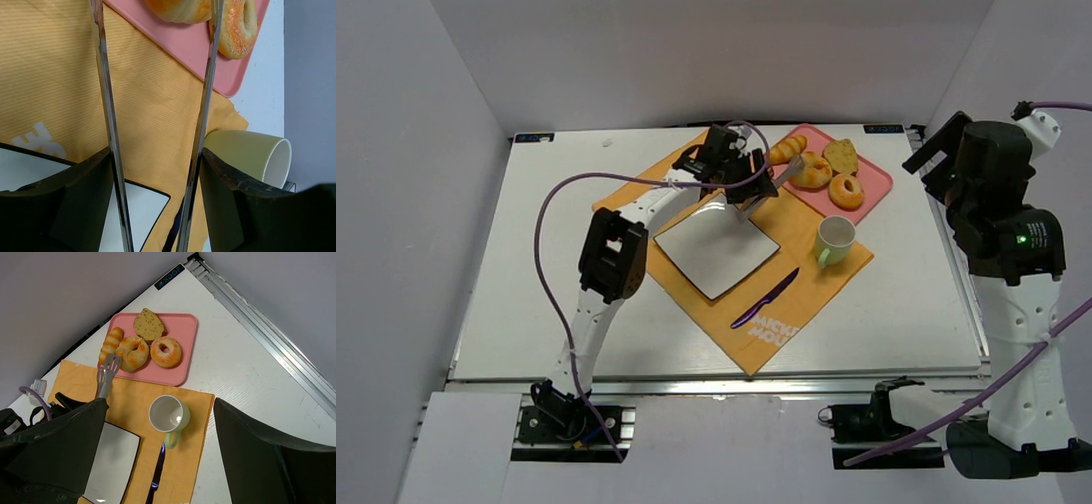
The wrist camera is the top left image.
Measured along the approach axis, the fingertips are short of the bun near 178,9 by 12.4cm.
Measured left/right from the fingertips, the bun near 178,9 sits 1.8cm to the right.
